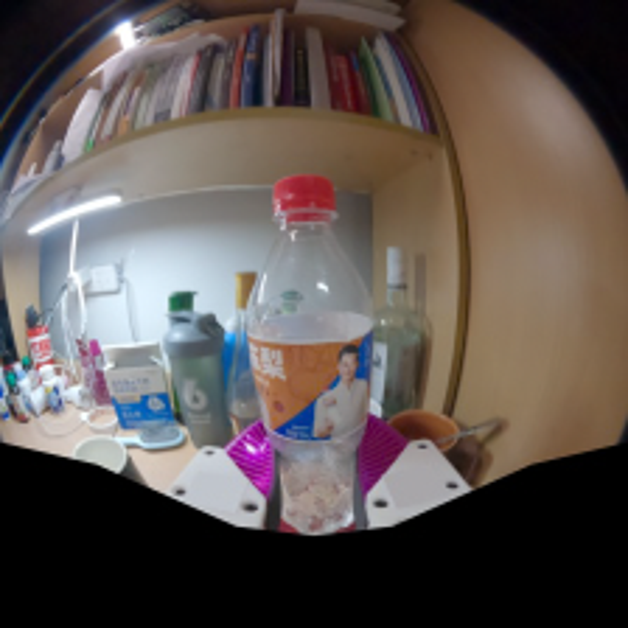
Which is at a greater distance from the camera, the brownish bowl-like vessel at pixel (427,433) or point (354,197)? point (354,197)
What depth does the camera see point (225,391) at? 33.6 cm
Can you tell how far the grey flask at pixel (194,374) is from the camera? 30.0 cm
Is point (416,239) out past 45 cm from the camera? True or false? false
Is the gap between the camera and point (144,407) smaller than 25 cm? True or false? false
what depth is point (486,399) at 24.2 cm
